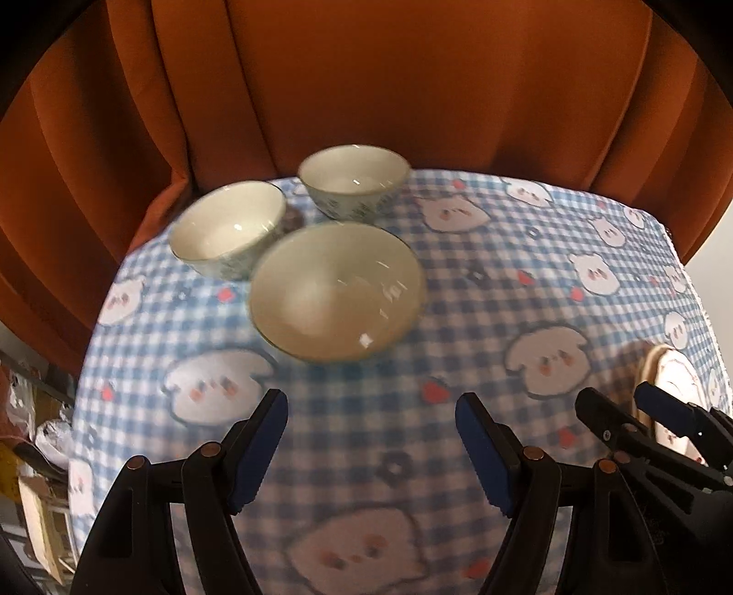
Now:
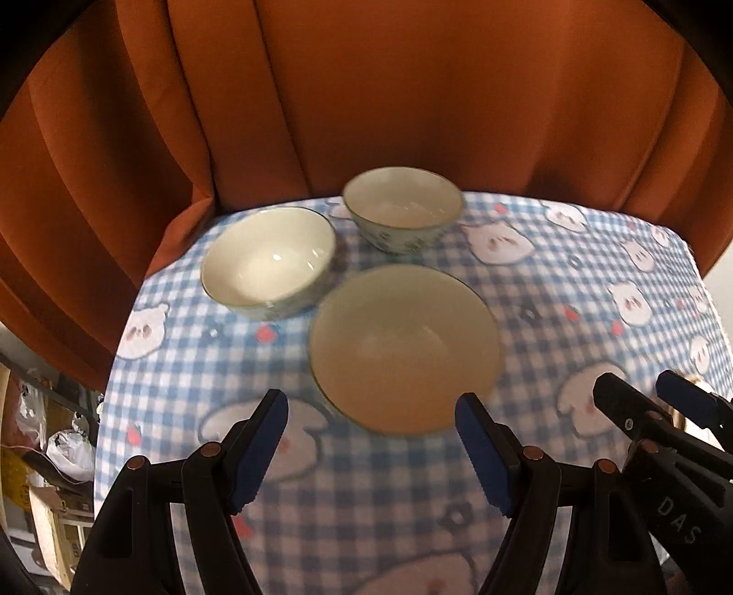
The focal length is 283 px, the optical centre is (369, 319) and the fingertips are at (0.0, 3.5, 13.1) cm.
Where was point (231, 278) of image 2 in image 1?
[198, 244]
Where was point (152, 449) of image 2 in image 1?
[121, 402]
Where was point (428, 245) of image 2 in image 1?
[374, 212]
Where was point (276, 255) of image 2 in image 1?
[238, 225]
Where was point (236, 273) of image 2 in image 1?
[203, 241]
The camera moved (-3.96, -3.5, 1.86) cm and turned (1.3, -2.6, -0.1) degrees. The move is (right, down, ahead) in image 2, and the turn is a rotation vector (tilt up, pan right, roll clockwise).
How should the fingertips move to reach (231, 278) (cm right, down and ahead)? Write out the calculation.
Same point in image 1: (198, 244)
Lens distortion: too large to triangulate
Depth ≈ 25.1 cm
Right of the camera ≈ -13.5 cm
Down from the camera ≈ -4.1 cm
From the fingertips = (right, down, depth) - fingertips = (-13.5, -4.1, 25.1) - (0.0, 3.5, 13.1) = (-13.5, -7.6, 12.0) cm
Would closing now pinch that exact spot? no
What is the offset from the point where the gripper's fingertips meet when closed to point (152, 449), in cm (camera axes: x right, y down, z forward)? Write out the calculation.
Same point in image 1: (121, 402)
Lens distortion: too large to triangulate
Depth ≈ 19.5 cm
Right of the camera ≈ -21.4 cm
Down from the camera ≈ 12.8 cm
From the fingertips = (right, down, depth) - fingertips = (-21.4, 12.8, 19.5) - (0.0, 3.5, 13.1) = (-21.4, 9.3, 6.4) cm
Would closing now pinch that exact spot? no
